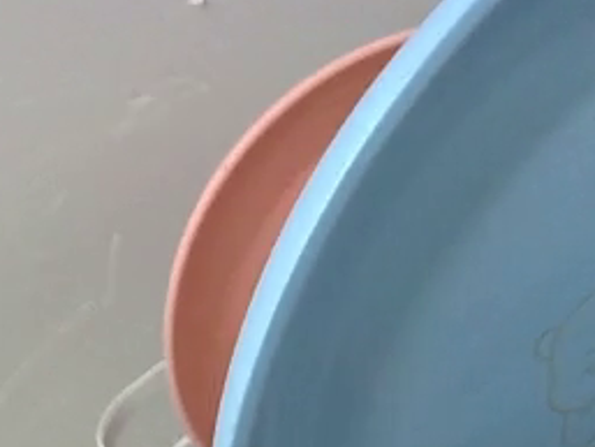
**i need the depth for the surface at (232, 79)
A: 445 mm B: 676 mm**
A

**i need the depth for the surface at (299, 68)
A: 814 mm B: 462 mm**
B

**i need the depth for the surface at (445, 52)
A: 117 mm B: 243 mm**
A

